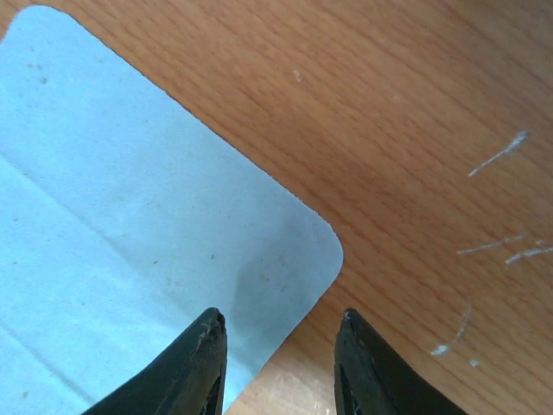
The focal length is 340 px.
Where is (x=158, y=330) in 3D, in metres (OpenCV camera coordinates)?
(-0.039, 0.041, 0.111)

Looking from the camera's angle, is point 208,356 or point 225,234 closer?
point 208,356

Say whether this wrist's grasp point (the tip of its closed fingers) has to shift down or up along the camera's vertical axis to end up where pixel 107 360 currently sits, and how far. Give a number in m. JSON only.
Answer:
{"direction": "down", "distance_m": 0.020}

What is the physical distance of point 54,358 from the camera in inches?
4.61

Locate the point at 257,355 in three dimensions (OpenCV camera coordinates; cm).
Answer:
(-0.6, 4.8, 10.7)

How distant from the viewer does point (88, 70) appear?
11.1cm

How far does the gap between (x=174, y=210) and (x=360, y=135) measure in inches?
2.46

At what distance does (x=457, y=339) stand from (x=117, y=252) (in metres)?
0.110

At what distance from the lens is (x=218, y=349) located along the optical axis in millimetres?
88

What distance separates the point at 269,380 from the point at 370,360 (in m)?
0.054

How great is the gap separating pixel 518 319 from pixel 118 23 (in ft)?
0.502

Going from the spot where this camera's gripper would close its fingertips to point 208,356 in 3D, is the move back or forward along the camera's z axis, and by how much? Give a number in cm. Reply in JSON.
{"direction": "back", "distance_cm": 1.8}

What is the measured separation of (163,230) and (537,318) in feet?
0.377

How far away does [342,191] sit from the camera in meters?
0.102

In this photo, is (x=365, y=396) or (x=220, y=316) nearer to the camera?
(x=365, y=396)

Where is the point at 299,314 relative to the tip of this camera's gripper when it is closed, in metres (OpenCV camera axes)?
(0.006, 0.001, 0.009)

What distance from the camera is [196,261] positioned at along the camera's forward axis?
4.28 inches

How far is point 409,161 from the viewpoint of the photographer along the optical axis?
0.324 ft

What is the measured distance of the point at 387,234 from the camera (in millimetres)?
101

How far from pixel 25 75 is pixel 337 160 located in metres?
0.109

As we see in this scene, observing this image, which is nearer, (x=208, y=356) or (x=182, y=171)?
(x=208, y=356)

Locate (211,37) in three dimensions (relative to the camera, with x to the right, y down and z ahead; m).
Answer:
(-0.020, -0.052, 0.105)

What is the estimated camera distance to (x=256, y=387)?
10.8cm

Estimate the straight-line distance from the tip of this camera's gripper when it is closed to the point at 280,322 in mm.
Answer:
11

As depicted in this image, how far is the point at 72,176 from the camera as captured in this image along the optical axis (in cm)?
11.3
